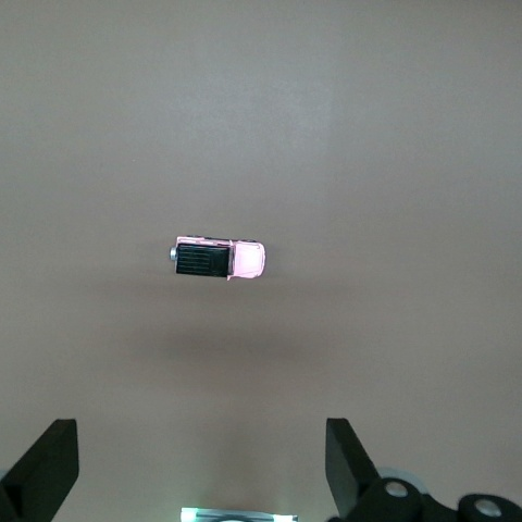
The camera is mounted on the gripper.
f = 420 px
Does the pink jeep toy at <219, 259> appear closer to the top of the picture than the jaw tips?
Yes.
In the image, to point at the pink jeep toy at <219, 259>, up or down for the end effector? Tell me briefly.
Should be up.
